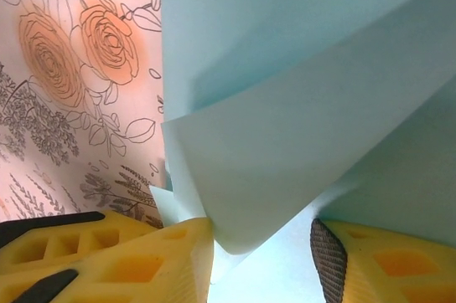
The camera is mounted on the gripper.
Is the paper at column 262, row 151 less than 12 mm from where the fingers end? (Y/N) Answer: N
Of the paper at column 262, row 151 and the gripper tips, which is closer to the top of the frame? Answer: the paper at column 262, row 151
